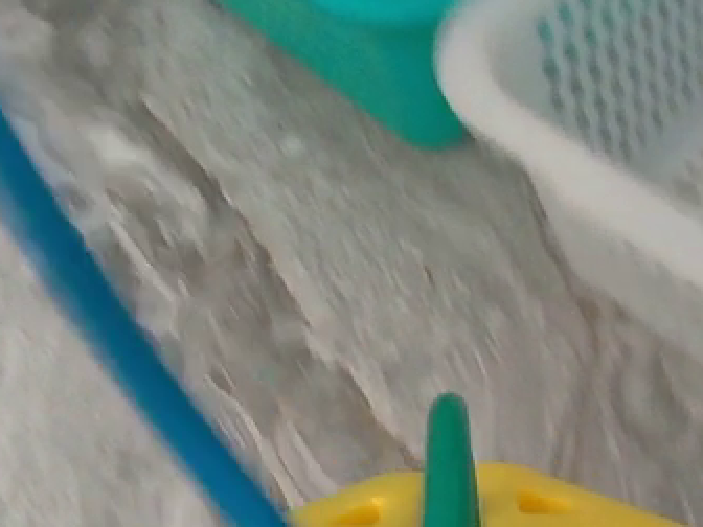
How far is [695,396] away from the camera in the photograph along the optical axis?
26.3cm

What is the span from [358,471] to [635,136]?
157 millimetres

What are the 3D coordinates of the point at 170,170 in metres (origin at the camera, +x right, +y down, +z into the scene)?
(-0.078, -0.041, 0.363)

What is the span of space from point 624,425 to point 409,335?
80 millimetres

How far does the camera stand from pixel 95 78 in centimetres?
41.0

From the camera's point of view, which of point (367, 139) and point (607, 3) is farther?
point (367, 139)

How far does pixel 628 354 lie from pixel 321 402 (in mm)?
107

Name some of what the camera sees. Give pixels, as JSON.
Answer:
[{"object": "blue cable", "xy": [19, 208]}]

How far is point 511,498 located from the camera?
0.269 ft

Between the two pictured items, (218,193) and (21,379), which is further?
(218,193)

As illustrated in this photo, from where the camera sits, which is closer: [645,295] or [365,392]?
[645,295]

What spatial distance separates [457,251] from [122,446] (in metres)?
0.136

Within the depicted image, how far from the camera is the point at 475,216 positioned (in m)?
0.322

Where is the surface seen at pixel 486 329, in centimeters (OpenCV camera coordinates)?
(4.8, 2.3, 29.1)

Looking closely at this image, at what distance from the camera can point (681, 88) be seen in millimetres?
305

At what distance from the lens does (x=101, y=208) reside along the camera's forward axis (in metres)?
0.356

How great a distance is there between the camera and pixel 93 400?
300 millimetres

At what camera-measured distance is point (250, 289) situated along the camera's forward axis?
0.318 meters
